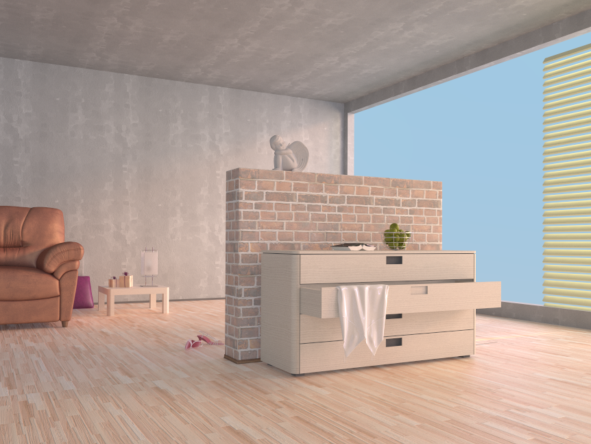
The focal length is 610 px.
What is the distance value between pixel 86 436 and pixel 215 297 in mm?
5013

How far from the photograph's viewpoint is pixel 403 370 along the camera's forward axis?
10.1ft

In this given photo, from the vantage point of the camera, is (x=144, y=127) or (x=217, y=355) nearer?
(x=217, y=355)

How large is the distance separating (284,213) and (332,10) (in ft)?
7.01

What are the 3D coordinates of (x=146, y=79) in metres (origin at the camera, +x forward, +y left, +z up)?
(6.77, 1.63, 1.56)

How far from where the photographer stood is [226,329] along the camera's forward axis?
343 cm

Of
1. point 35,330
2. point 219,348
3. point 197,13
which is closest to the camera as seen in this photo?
point 219,348

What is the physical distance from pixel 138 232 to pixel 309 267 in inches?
162

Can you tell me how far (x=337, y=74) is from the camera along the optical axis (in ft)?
21.6

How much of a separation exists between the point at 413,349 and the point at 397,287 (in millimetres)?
487

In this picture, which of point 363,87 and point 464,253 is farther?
point 363,87

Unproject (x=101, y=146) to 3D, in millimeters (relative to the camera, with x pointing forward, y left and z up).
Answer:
(6536, 2047, 796)

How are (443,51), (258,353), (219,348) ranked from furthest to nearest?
(443,51) > (219,348) > (258,353)

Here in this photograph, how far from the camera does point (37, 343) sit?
394cm

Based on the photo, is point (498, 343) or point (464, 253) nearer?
point (464, 253)

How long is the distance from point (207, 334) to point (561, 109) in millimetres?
3344

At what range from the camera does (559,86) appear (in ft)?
16.2

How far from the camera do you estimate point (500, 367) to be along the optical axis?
315 centimetres

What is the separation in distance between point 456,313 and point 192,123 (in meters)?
4.47

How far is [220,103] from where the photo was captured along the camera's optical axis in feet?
23.5

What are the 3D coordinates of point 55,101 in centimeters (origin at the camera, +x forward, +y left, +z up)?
(634, 245, 122)

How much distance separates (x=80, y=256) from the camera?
4739mm

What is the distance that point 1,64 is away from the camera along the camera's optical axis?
6.13 m
